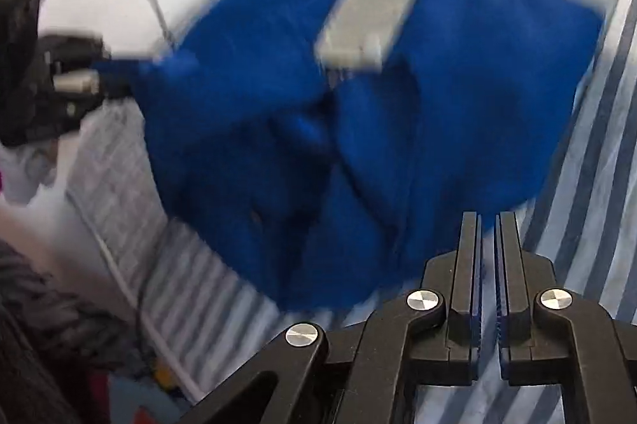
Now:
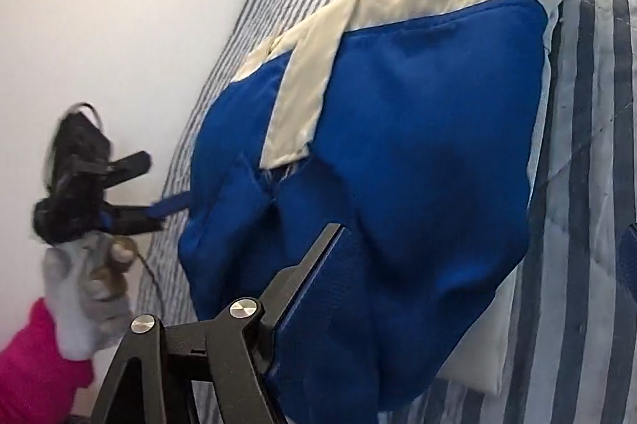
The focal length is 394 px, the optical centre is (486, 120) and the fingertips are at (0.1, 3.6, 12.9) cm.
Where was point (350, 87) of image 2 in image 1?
[428, 17]
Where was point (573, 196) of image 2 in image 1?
[590, 145]
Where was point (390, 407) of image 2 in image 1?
[387, 283]
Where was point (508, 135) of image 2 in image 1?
[557, 92]
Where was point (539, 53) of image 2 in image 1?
[591, 46]
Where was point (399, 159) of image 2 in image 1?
[470, 84]
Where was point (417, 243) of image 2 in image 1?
[471, 160]
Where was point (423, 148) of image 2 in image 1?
[494, 81]
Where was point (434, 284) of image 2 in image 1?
[469, 195]
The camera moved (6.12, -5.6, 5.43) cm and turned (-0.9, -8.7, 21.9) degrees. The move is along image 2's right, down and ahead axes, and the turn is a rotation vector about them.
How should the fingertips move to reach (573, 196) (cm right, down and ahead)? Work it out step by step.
Match in image 1: (590, 145)
Lens distortion: small
Corrected for the turn = (590, 145) rotated by (0.9, 8.7, -21.9) degrees = (657, 86)
Parallax in y = 86 - 196 = -110 px
Pixels from centre = 86 - 120 = -34 px
Depth = (focal length * move down - pixels from centre * move ahead) / parallax = (394 * (-5.6) - (-34) * 5.43) / (-110) = (-2206.4 - (-184.62)) / (-110) = -2021.78 / (-110) = 18.4 cm
Right of the camera ~ 4.2 cm
Down from the camera ~ 3.7 cm
Offset = (right, down, depth) - fingertips = (4.2, 3.7, 18.4) - (0.1, 3.6, 12.9) = (4.1, 0.1, 5.5) cm
Between the fingers? no
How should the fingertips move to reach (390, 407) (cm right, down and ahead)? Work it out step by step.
Match in image 1: (387, 283)
Lens distortion: too large to triangulate
Depth ~ 13.9 cm
Right of the camera ~ -4.3 cm
Down from the camera ~ 13.0 cm
Offset = (right, down, depth) - fingertips = (-4.3, 13.0, 13.9) - (0.1, 3.6, 12.9) = (-4.4, 9.4, 1.0) cm
Between the fingers? no
